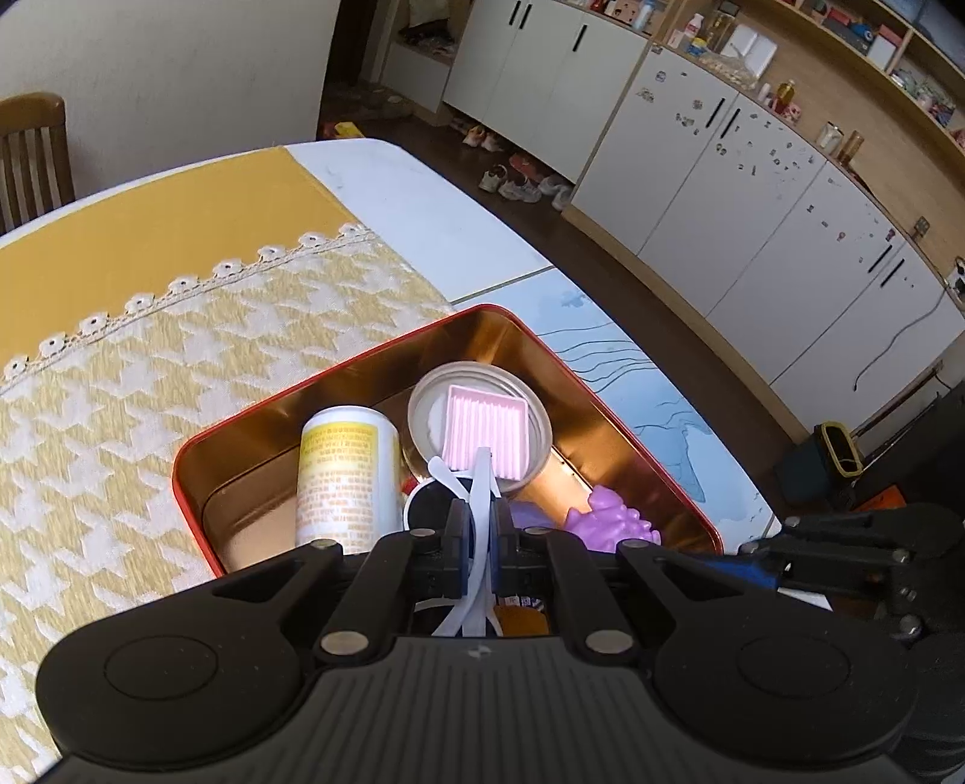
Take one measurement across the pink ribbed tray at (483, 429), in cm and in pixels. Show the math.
Physical size: about 4.1 cm
Edges: (446, 426), (528, 440)
Size in the image = sqrt((528 - 446)^2 + (440 - 426)^2) = 83 px
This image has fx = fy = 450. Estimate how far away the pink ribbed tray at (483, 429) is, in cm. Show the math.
Depth = focal length * physical size / size in the image = 450 * 4.1 / 83 = 22.2 cm
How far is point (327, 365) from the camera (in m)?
0.26
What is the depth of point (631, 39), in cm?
129.5
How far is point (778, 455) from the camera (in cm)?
150.8
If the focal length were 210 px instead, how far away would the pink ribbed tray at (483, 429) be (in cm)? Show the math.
Depth = focal length * physical size / size in the image = 210 * 4.1 / 83 = 10.4 cm
